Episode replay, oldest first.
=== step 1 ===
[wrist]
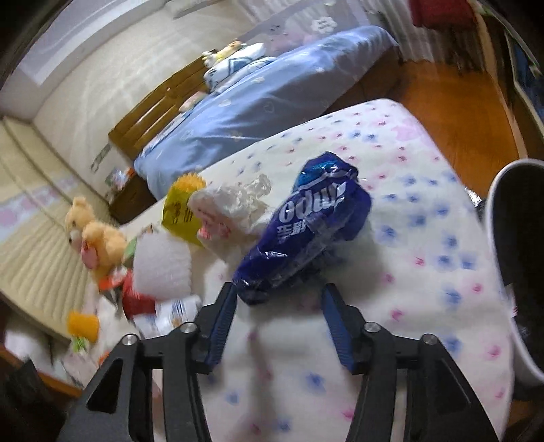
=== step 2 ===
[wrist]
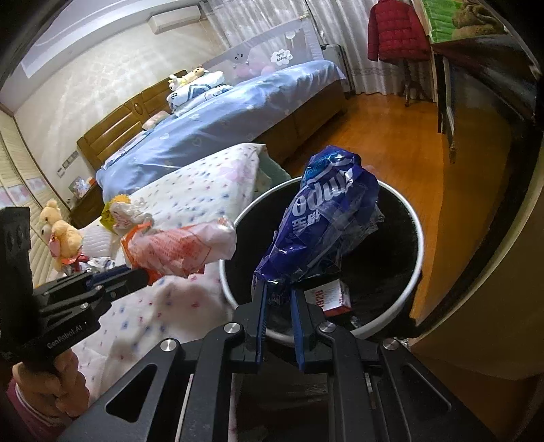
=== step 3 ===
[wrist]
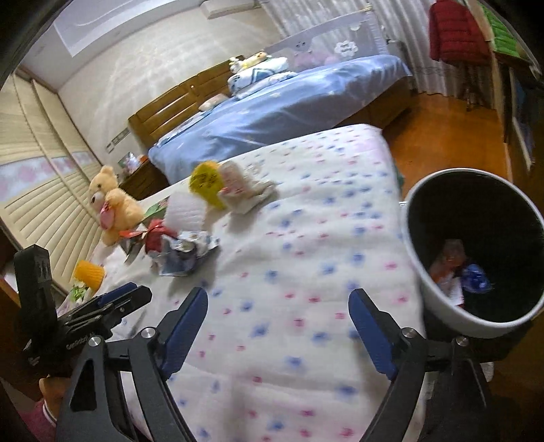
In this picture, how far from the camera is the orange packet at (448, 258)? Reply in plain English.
Looks like 228 millimeters.
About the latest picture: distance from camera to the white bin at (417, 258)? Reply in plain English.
Maybe 146 millimeters.
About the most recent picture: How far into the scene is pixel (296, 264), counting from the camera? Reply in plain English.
That's 184 millimeters.
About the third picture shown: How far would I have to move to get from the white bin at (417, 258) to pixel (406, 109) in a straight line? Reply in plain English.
1834 millimeters or so.
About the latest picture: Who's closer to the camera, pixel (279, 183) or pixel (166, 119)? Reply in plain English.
Pixel (279, 183) is the nearer one.
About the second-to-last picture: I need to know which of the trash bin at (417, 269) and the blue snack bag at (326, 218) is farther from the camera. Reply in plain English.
I think the trash bin.
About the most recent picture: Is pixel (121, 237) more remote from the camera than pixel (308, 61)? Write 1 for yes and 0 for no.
0
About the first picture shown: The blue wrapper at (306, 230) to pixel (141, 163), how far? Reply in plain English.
Just about 2092 millimeters.
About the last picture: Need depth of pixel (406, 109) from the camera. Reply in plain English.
Depth: 1281 millimeters.
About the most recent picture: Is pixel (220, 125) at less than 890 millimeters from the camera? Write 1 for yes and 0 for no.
1
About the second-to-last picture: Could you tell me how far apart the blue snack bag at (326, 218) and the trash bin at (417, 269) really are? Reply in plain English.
Around 97 millimeters.
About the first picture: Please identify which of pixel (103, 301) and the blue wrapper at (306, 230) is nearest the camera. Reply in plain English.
Looks like the blue wrapper at (306, 230).
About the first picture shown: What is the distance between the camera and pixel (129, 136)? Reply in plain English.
Looks like 1769 millimeters.
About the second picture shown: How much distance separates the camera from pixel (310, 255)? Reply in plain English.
112 millimeters from the camera.
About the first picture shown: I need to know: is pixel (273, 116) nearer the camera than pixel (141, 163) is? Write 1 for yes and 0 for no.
1
